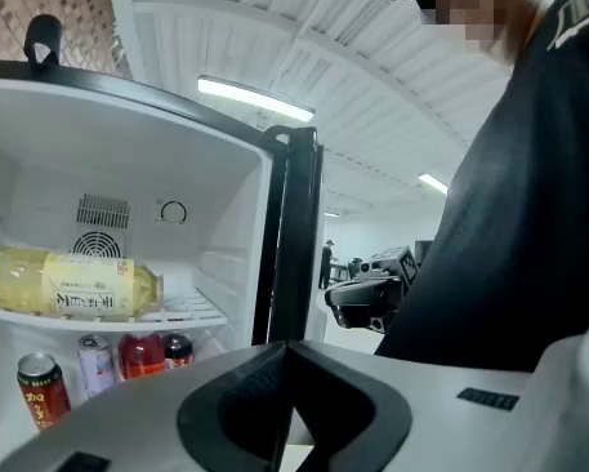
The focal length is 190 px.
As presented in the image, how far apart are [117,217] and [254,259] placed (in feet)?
0.808

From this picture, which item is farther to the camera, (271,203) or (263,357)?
(271,203)

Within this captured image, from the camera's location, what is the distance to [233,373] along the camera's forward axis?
0.216 feet

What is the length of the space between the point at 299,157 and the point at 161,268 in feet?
0.927

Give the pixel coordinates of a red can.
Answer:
(43, 388)

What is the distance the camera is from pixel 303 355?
0.276 feet

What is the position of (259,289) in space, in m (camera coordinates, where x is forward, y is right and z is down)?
(0.192, -0.035, 0.055)

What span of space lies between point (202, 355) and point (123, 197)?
0.281 meters

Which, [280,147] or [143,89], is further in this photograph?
[280,147]

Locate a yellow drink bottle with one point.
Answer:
[59, 281]

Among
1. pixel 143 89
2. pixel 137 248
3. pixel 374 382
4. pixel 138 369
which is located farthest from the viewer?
pixel 137 248

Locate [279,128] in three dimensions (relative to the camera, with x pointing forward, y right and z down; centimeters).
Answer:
(19.4, -1.5, -11.6)

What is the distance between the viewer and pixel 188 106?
0.459 ft

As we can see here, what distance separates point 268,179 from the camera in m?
0.199

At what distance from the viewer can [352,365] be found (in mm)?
71

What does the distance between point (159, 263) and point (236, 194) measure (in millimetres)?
190

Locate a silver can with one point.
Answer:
(97,364)

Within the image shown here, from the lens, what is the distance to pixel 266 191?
19.7cm

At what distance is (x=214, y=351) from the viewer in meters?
0.231

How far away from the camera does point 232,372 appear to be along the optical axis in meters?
0.067
